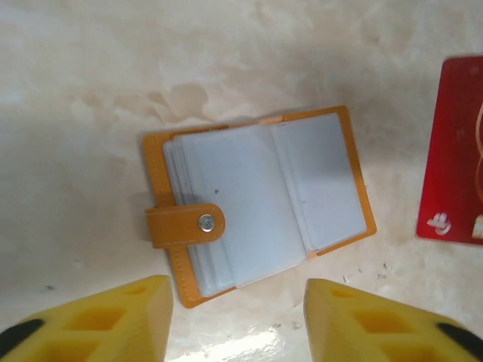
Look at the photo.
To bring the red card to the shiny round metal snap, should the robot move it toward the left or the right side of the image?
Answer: left
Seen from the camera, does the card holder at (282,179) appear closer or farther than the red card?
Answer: farther
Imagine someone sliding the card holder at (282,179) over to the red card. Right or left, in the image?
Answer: right
